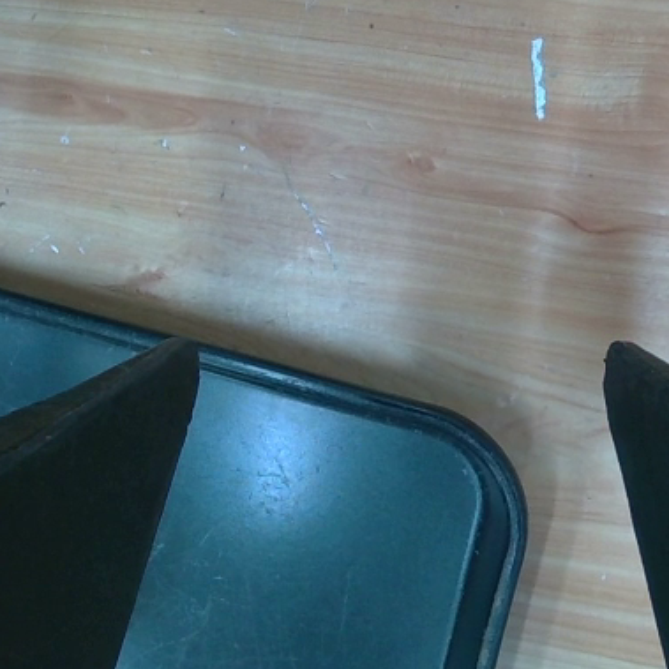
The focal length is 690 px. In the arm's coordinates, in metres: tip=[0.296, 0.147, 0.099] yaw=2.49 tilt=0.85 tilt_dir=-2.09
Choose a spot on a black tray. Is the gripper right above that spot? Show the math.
Black tray: at (309, 521)
Going straight down, the gripper lands at: (443, 319)
Gap right in the image ≈ -0.048 m
Gap up in the image ≈ -0.074 m
Image right, in the arm's axes = (cos(yaw), sin(yaw)) = (cos(2.49), sin(2.49)) = (-0.795, 0.606)
Image up, in the arm's axes = (-sin(yaw), cos(yaw)) = (-0.606, -0.795)
Move = gap right × image right + gap up × image up = -0.048 × (-0.795, 0.606) + (-0.074) × (-0.606, -0.795) = (0.083, 0.030) m
Goal = tip + move = (0.296, 0.147) + (0.083, 0.030) = (0.379, 0.177) m
Length of the move = √(0.083² + 0.030²) = 0.088 m
Lined up (within 0.02 m)? 0.088 ≥ 0.02, so no
